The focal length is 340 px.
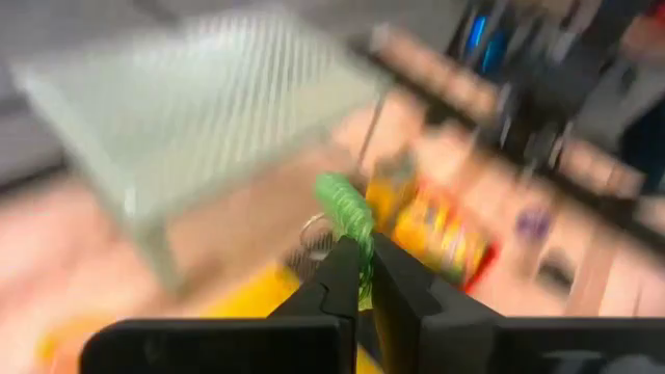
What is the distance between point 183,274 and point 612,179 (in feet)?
2.472

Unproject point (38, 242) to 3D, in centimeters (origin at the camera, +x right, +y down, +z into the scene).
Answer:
(-31.1, 5.5, 35.0)

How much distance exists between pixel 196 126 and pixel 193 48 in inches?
5.34

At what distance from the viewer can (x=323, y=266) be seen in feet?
0.265

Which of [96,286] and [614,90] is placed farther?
[614,90]

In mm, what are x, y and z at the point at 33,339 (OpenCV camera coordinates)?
(-268, 132, 297)

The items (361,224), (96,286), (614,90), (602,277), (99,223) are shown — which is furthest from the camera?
(614,90)

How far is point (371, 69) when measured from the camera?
71.5 cm

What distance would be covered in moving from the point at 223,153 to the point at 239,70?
13.2cm

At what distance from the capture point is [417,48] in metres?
0.827

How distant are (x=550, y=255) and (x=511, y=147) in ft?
0.694

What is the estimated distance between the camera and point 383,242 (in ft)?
0.321

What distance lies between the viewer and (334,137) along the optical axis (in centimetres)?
55.2

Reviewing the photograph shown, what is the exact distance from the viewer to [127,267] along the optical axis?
352 millimetres

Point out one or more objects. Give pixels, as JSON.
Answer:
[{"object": "green ring band", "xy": [348, 212]}]

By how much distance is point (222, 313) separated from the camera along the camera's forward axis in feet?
0.952

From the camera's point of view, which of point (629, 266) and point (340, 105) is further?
point (629, 266)

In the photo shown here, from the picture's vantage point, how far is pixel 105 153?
0.268 meters
